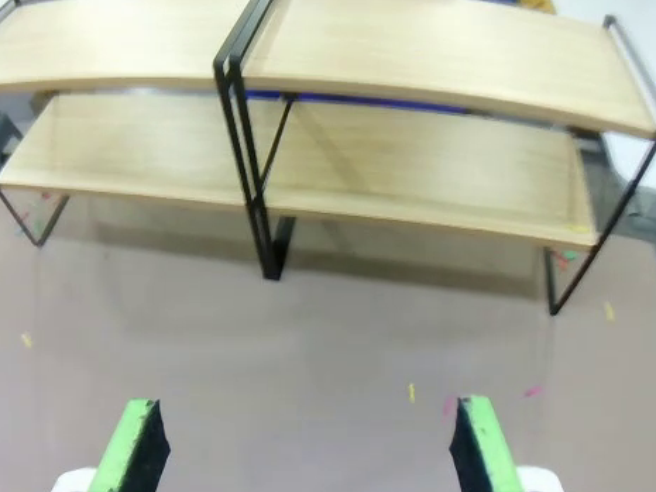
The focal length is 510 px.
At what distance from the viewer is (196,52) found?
0.47 metres

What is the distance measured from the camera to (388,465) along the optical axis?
55.9 cm

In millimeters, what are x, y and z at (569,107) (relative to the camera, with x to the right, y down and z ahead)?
(215, -124, 408)

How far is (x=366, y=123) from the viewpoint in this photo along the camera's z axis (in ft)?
2.17

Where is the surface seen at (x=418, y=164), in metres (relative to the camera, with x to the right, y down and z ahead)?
(0.111, -0.100, 0.613)

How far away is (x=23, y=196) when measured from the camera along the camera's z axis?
2.702 feet

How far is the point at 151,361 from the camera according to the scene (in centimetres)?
64.1

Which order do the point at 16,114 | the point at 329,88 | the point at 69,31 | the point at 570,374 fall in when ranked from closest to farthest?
the point at 329,88 → the point at 69,31 → the point at 570,374 → the point at 16,114

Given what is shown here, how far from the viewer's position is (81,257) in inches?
29.17

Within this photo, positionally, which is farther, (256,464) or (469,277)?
(469,277)

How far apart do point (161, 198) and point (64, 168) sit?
0.17 metres

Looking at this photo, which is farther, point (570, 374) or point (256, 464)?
point (570, 374)

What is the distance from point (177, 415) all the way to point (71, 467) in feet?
0.53

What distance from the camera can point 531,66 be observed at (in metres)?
0.44

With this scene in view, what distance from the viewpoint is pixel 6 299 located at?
0.70 m

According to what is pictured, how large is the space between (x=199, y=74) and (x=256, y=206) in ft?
0.59

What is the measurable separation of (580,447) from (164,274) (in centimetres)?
62.4

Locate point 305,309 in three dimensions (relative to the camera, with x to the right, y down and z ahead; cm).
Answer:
(-3.0, 8.6, 68.4)

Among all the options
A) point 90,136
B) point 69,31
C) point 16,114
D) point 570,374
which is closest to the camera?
point 69,31

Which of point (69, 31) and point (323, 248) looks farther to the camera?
point (323, 248)

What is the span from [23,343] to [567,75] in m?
0.78

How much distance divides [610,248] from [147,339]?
2.332 ft

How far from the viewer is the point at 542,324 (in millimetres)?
657
